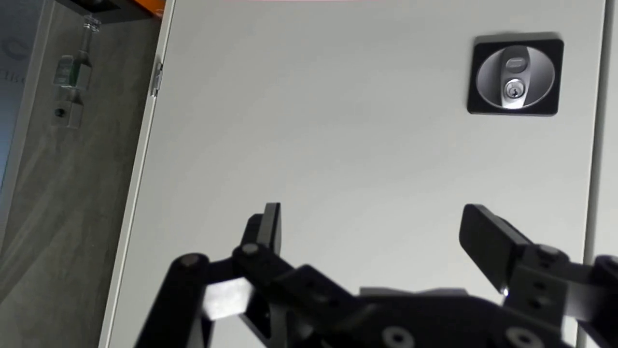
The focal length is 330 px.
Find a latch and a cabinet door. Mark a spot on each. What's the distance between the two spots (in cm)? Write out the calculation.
Latch: pixel (515, 68), depth ≈ 35.9 cm
Cabinet door: pixel (338, 140), depth ≈ 44.1 cm
Offset across the image ≈ 19.7 cm
Depth offset = 44.1 - 35.9 = 8.2 cm
Distance = √(offset across the image² + depth offset²) = √(19.7² + 8.2²) = 21.3 cm
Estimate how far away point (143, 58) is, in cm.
105.6
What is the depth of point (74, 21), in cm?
120.8
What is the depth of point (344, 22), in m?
0.460
